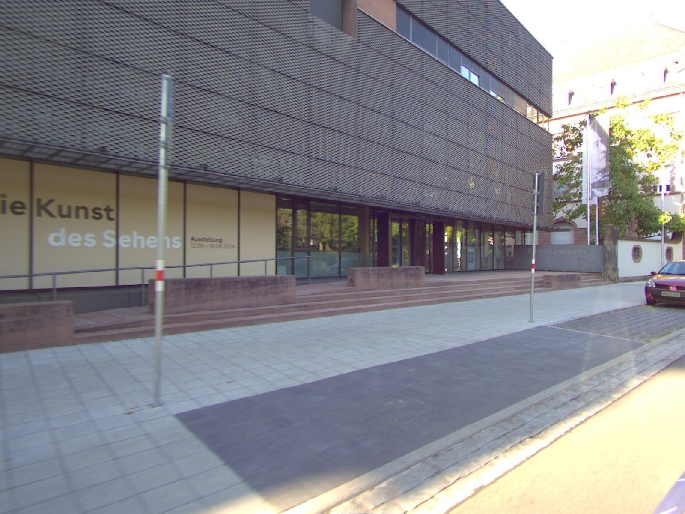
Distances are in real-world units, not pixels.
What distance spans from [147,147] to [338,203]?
23.7 feet

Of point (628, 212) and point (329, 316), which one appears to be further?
point (628, 212)

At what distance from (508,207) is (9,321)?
22.9 meters

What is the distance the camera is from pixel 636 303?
1210 centimetres

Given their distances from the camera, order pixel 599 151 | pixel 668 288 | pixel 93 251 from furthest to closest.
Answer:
pixel 599 151 > pixel 668 288 > pixel 93 251

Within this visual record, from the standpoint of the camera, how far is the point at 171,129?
4322mm

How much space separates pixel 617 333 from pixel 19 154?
11.8 m

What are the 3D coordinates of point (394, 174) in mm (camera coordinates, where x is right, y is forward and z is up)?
(2047, 16449, 3096)

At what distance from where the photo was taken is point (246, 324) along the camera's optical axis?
8.57 meters

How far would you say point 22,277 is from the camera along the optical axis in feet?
29.6

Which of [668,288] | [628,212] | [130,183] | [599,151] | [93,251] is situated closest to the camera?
[93,251]

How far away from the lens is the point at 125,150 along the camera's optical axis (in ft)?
31.5

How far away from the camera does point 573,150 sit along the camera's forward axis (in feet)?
130

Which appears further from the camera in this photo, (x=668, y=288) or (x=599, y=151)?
(x=599, y=151)

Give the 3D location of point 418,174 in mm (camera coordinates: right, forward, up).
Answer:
(3178, 17484, 3284)

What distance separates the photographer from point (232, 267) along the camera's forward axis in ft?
40.6

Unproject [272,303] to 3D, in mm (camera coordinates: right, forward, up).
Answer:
(-1589, 9825, -1032)

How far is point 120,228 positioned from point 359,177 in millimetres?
7723

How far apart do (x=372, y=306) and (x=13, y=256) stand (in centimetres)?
771

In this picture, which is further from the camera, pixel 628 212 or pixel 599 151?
pixel 628 212

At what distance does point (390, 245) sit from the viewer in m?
17.7

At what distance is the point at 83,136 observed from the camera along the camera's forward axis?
902 centimetres

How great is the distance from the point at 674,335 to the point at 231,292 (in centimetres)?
884
